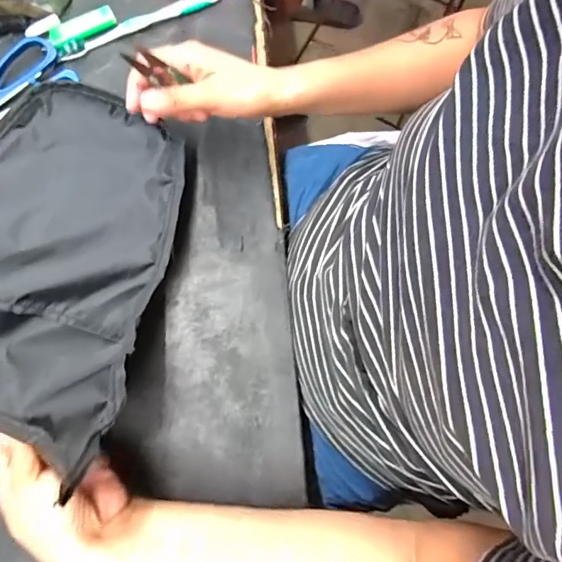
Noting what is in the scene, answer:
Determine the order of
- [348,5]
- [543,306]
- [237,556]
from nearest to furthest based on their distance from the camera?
1. [543,306]
2. [237,556]
3. [348,5]

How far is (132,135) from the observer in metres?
0.379

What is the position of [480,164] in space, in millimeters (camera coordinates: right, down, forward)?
(104, -64, 246)

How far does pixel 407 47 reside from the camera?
14.32 inches

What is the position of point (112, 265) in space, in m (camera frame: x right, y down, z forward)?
(-0.138, -0.015, 0.360)

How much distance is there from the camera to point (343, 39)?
137.4 centimetres

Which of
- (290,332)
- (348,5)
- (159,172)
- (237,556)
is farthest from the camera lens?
(348,5)

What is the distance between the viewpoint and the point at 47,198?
1.185 feet

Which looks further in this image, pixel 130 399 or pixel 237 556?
pixel 130 399

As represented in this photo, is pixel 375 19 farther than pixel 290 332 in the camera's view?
Yes

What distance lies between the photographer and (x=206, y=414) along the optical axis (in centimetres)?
41.1

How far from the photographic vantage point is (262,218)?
0.425 meters

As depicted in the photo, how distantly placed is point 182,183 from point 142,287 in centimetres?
9.3

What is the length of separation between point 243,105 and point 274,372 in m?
0.228

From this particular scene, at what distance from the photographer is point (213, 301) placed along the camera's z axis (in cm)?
41.8

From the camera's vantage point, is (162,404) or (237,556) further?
(162,404)

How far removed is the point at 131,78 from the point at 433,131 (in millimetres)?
225

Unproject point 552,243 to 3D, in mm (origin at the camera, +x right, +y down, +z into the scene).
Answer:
(111, -19, 202)

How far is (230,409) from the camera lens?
0.413 m

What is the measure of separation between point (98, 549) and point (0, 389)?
5.06 inches

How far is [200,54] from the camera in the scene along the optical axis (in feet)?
1.059

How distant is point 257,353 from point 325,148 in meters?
0.258

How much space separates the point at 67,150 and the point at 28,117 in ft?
0.146
